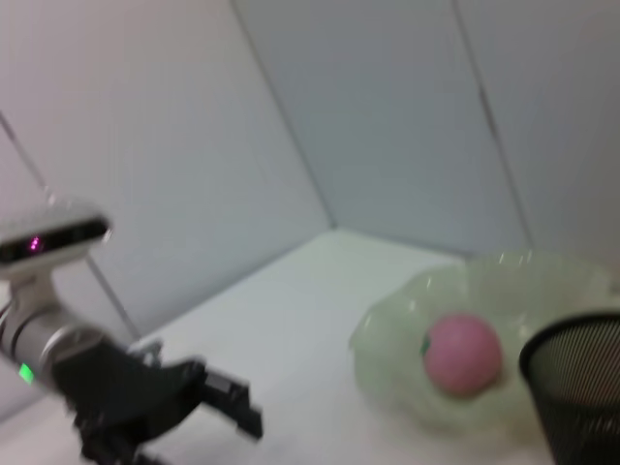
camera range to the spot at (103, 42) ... 78.0 cm
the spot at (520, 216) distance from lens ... 57.6 cm
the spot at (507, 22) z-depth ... 46.7 cm
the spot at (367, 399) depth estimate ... 51.9 cm
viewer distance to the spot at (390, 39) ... 58.9 cm
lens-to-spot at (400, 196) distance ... 73.6 cm
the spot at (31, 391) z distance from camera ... 81.2 cm
